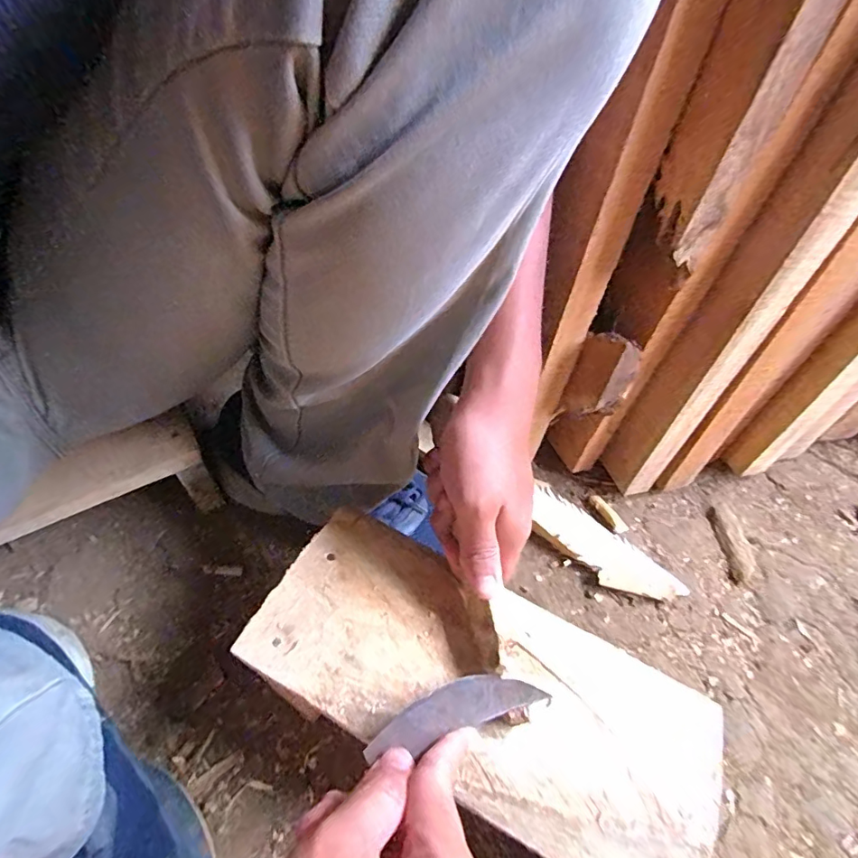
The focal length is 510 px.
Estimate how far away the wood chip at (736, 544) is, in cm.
50.7
